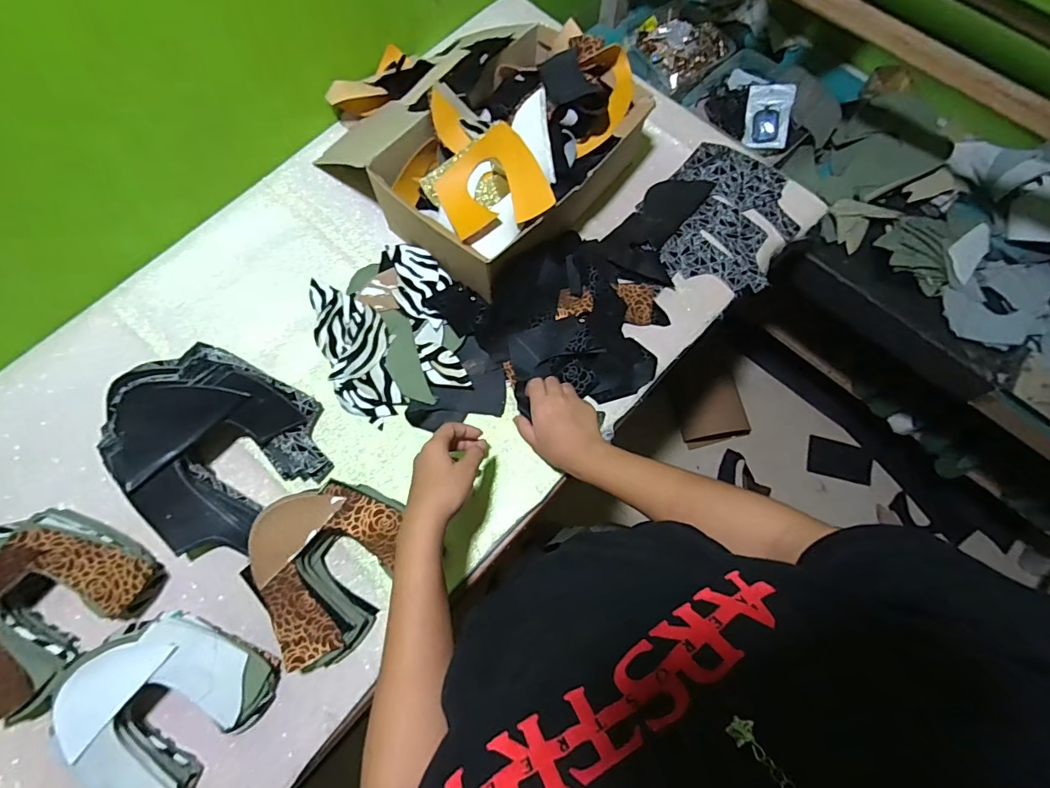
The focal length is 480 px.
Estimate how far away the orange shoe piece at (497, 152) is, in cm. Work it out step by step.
Opposite edges: (444, 213), (537, 162)
Actual size: about 12.6 cm
Size in the image = sqrt((537 - 444)^2 + (213 - 162)^2) = 106 px
Distance = focal length * actual size / size in the image = 480 * 12.6 / 106 = 57.1 cm
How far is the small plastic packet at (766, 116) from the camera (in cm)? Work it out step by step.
Opposite edges: (769, 83), (769, 150)
Actual size: about 11.0 cm
Size in the image = 150 - 83 = 67 px
Distance = focal length * actual size / size in the image = 480 * 11.0 / 67 = 78.8 cm
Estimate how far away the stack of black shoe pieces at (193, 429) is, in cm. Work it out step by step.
Opposite edges: (110, 384), (250, 530)
Actual size: about 22.3 cm
Size in the image = sqrt((250 - 110)^2 + (530 - 384)^2) = 202 px
Distance = focal length * actual size / size in the image = 480 * 22.3 / 202 = 53.0 cm
